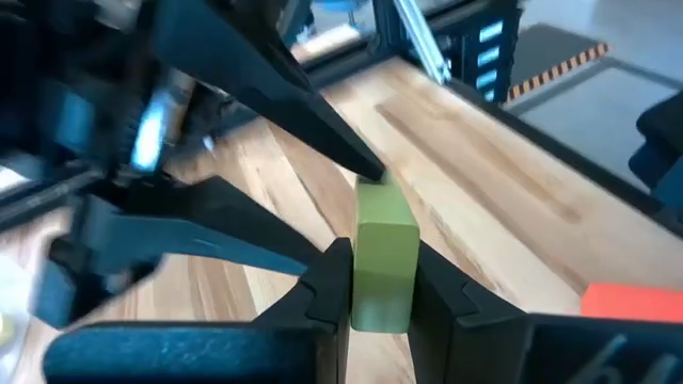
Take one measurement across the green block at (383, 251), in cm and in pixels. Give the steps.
Physical size ≈ 1.5 cm
Opposite edges: (353, 250), (418, 254)
Apparent size = √((418 - 353)² + (254 - 250)²) = 65 px
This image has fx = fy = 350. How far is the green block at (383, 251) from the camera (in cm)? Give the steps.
Depth = focal length · physical size / apparent size = 350 · 1.5 / 65 = 8.1 cm
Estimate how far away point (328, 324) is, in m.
0.058
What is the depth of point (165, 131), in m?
0.131
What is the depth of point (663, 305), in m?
0.202
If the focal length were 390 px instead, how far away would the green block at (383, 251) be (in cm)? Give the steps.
Depth = focal length · physical size / apparent size = 390 · 1.5 / 65 = 9.0 cm
